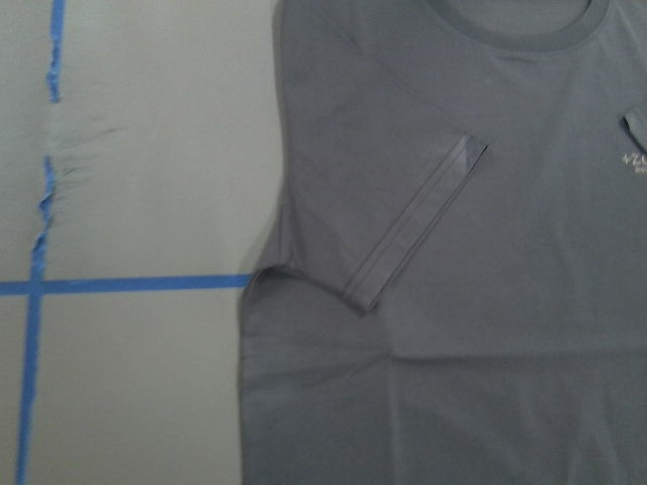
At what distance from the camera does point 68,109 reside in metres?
0.363

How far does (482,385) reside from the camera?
0.342 meters

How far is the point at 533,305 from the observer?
358 mm

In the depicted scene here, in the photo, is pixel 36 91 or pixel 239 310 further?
pixel 36 91

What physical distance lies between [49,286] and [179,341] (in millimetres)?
101

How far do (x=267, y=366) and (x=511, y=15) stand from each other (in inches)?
14.38

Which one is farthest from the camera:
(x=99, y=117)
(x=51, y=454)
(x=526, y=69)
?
(x=526, y=69)

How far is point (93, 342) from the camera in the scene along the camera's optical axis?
1.077 feet

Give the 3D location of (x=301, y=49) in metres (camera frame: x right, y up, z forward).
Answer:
(-0.019, 0.164, 0.391)

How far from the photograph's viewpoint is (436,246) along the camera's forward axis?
0.362m

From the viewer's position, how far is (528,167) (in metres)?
0.384

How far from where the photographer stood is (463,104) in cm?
39.1

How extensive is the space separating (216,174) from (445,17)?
0.793ft

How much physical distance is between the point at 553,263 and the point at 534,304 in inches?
1.48

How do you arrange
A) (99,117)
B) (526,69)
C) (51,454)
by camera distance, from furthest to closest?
(526,69)
(99,117)
(51,454)

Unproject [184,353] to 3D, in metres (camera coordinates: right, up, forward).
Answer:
(-0.098, -0.076, 0.332)

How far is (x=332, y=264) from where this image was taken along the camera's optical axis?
13.90 inches

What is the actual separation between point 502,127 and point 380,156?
10.8 centimetres

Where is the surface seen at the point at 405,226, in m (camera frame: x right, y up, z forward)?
(0.063, 0.014, 0.364)

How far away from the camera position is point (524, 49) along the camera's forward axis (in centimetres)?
40.9

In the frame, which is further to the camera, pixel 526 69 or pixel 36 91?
pixel 526 69

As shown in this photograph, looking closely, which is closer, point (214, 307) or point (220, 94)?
point (214, 307)

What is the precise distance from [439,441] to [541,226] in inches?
7.19
